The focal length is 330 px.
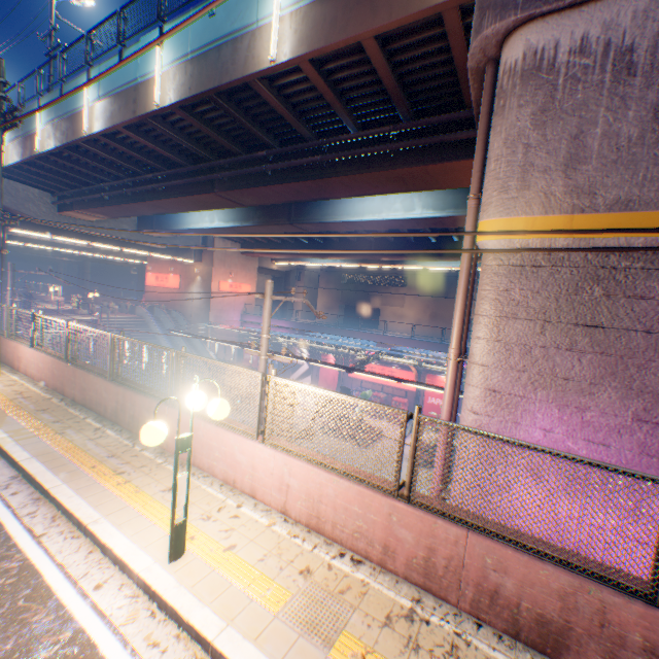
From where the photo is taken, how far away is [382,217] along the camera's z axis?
641 inches

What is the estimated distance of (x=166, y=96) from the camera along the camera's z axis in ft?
35.1

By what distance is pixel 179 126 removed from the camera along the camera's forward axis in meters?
12.4

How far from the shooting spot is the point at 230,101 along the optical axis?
10445 mm

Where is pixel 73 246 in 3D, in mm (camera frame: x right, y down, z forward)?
(-28684, -9292, 36938)

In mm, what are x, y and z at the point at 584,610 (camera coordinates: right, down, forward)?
(2580, 2841, 3336)

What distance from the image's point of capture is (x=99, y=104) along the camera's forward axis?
42.6 feet

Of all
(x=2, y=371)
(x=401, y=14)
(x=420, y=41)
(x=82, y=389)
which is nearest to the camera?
(x=401, y=14)

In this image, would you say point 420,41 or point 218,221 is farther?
point 218,221

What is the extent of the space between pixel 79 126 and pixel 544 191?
696 inches

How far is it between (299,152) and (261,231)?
10.7 metres

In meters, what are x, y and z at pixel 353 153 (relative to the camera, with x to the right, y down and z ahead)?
(0.78, -5.67, 10.63)

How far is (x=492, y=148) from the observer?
5.22 meters

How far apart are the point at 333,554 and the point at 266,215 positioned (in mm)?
19040

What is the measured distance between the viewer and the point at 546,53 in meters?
4.73

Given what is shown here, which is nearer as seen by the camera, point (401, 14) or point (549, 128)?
point (549, 128)

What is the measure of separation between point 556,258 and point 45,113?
71.9 feet

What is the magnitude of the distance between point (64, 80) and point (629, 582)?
22.7 m

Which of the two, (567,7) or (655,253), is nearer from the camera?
(655,253)

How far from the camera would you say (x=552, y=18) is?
184 inches

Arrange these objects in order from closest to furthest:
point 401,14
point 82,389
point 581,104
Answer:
point 581,104 → point 401,14 → point 82,389

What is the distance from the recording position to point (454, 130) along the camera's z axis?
30.7ft

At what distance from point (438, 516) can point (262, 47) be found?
36.2ft
